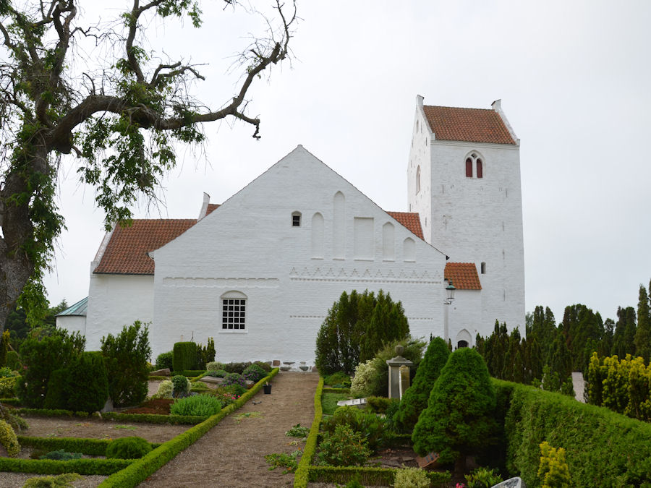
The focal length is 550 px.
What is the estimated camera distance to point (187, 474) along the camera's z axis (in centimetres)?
694

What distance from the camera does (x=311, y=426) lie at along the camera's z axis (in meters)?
9.99

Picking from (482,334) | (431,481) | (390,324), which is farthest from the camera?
(482,334)

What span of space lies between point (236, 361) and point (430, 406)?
15.4 metres

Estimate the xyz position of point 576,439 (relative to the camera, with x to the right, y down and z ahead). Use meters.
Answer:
(2.36, 1.83, 5.20)

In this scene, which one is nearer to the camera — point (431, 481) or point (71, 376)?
point (431, 481)

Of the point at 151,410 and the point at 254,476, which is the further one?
the point at 151,410

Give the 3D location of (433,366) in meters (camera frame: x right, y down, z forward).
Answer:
(1.68, 1.91, 8.59)

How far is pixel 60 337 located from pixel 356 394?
6.41 meters

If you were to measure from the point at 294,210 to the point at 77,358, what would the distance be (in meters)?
12.8

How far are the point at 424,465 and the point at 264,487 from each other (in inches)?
88.6

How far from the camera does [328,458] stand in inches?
295

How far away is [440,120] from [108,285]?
20.6 meters

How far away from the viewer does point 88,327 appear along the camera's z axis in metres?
23.6

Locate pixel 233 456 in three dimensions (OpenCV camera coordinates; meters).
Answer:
(-1.32, 3.04, 7.91)

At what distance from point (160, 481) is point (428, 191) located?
2679 cm

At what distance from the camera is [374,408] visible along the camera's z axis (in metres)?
10.6

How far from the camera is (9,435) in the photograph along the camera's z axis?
24.7 feet

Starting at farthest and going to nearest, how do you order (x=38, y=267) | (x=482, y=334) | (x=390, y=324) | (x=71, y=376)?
1. (x=482, y=334)
2. (x=390, y=324)
3. (x=71, y=376)
4. (x=38, y=267)

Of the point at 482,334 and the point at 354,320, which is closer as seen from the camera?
the point at 354,320

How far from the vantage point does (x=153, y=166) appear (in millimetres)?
9039

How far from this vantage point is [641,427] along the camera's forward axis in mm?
4418

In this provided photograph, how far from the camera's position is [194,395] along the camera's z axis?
11.7 meters
